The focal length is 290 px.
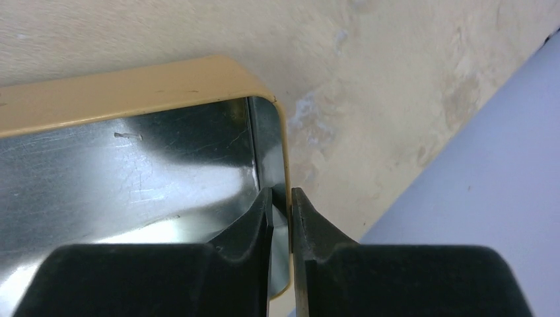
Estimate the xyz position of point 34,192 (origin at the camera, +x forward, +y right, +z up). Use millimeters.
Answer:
(120, -107, -12)

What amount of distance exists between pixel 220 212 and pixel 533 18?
29.5cm

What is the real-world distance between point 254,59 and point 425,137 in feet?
0.570

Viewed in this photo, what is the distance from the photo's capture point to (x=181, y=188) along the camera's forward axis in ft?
0.493

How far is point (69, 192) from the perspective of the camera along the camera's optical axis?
127 millimetres

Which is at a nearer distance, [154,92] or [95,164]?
[154,92]

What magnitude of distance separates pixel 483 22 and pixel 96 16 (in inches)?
9.77

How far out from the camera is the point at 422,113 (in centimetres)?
23.0

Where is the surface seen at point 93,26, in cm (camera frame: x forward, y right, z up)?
(10.9, -7.4, 5.2)

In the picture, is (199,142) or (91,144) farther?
(199,142)

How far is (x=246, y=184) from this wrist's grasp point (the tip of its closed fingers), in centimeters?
2.6

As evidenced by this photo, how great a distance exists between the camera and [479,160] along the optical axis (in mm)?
292

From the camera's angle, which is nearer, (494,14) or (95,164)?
(95,164)

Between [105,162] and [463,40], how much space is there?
24.7 cm

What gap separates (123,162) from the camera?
13.1 centimetres

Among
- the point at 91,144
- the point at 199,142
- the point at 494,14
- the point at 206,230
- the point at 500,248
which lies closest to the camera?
the point at 91,144

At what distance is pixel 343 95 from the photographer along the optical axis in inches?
7.27

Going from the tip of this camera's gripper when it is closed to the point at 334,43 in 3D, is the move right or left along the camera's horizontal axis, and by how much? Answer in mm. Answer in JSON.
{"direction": "right", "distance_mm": 30}

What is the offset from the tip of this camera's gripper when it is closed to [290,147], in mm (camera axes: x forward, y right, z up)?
(35, 5, 25)

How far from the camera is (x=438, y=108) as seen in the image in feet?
0.777

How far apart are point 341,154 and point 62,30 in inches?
6.62

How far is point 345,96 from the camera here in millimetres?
186

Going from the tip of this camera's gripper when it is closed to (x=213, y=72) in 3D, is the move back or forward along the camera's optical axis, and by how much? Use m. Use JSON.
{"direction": "back", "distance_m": 0.036}

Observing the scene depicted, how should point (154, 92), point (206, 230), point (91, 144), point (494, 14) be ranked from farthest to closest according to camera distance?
point (494, 14) → point (206, 230) → point (91, 144) → point (154, 92)

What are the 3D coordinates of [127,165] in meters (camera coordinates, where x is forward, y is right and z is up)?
(0.133, -0.074, -0.001)

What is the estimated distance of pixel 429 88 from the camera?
0.220 meters

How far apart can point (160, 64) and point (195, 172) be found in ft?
0.179
